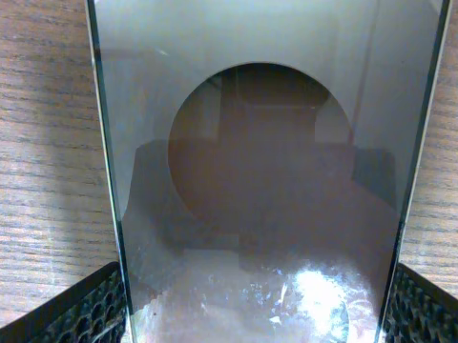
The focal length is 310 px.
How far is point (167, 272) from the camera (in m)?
0.094
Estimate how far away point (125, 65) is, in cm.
7.7
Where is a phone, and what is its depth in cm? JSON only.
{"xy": [265, 93], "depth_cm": 8.0}
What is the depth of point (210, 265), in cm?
9.4
